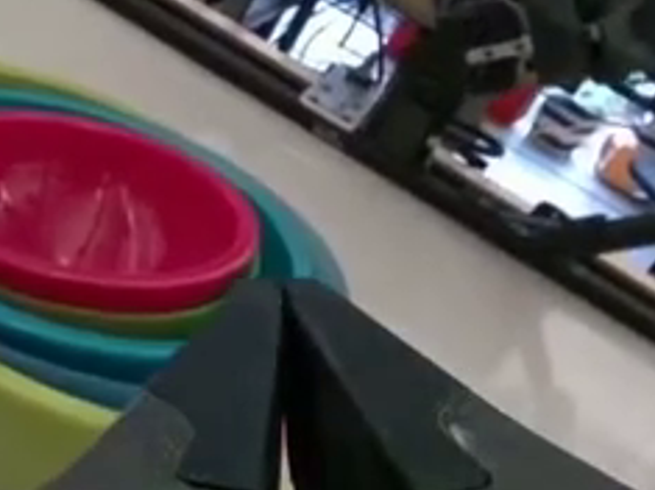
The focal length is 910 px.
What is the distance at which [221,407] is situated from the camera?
0.239 feet

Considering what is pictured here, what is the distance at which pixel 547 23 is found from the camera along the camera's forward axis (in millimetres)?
669

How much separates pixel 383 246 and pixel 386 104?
150 millimetres

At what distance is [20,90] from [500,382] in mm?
329

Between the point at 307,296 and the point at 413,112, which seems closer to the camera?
the point at 307,296

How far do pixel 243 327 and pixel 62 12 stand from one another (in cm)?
59.3

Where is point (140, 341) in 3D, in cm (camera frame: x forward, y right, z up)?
(23.0, -4.8, -2.4)

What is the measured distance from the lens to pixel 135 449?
0.066 metres

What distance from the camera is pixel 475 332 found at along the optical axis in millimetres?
574

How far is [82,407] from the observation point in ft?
0.674

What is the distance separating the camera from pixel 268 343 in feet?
0.284

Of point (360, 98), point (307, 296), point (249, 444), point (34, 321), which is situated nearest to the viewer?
point (249, 444)

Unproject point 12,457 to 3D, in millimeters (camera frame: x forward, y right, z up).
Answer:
(215, -76, -52)

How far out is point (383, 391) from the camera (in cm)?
7.8

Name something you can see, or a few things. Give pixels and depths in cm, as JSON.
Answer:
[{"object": "magenta-pink bowl", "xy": [76, 210], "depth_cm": 29.0}]

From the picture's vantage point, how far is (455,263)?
64.6 centimetres

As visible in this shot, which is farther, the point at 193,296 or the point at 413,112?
the point at 413,112
